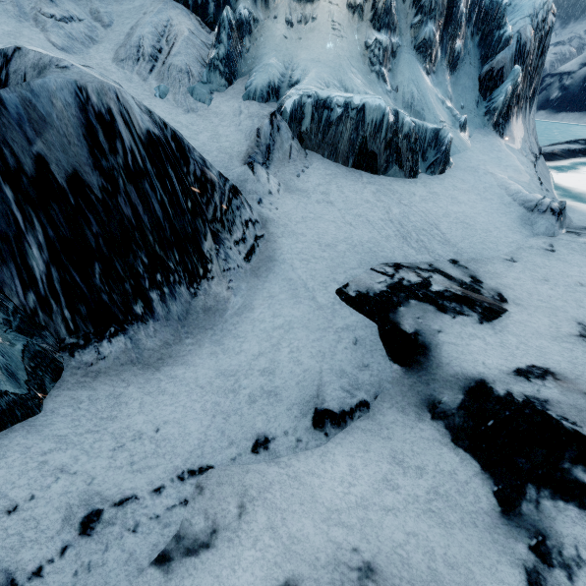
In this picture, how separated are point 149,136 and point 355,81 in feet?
22.2

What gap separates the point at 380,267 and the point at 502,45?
11.2 meters

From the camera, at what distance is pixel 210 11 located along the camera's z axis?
27.3ft

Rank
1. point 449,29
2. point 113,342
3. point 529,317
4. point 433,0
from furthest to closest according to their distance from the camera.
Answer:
point 449,29 > point 433,0 > point 529,317 > point 113,342

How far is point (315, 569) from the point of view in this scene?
2.46 m

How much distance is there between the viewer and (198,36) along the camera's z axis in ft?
26.4

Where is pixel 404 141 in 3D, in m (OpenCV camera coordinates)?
(2.57, -3.48, 7.20)

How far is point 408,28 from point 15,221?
11570mm

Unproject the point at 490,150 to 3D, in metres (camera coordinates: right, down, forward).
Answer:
(6.42, -4.61, 10.12)

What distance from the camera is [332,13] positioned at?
874 centimetres

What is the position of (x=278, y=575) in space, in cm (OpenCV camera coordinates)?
(-11, 221, 244)

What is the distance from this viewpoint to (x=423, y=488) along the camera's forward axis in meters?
2.92

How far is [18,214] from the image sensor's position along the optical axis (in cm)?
298

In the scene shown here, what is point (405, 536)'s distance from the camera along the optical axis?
262 centimetres

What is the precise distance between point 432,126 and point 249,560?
9318 mm

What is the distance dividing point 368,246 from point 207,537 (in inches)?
185

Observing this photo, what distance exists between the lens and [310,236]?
5418mm

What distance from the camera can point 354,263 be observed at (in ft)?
17.2

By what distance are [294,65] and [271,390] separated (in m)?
8.34

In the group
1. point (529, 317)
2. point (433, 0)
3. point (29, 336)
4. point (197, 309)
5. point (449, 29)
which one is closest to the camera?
point (29, 336)

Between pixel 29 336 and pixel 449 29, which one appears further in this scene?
pixel 449 29

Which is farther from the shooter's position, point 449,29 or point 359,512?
point 449,29
